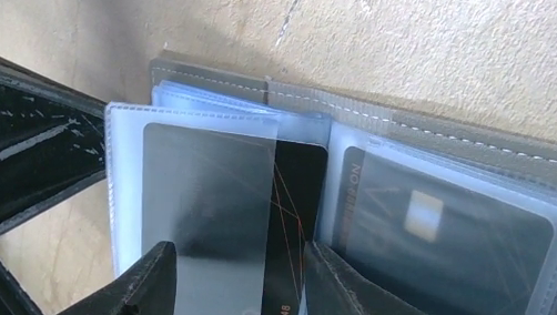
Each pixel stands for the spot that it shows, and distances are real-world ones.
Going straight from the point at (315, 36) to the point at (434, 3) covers 0.034 m.
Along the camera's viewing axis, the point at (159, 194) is 0.149 m out.
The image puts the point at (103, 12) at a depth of 0.202 m.
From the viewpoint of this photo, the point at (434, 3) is 0.118 m away.
